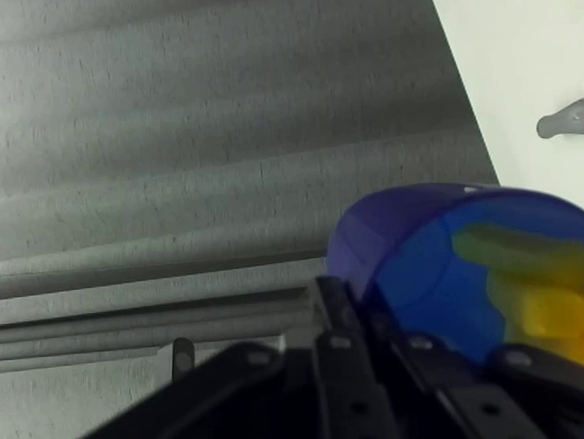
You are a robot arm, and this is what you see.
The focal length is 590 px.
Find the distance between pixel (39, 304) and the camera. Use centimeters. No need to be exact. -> approx. 121 centimeters
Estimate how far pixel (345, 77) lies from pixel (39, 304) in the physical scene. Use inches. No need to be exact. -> approx. 35 inches
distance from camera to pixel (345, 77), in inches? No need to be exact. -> approx. 58 inches
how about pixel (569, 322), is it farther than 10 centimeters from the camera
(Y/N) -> Y
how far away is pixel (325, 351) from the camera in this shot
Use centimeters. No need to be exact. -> approx. 12 centimeters
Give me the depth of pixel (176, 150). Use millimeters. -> approx. 1386 millimeters
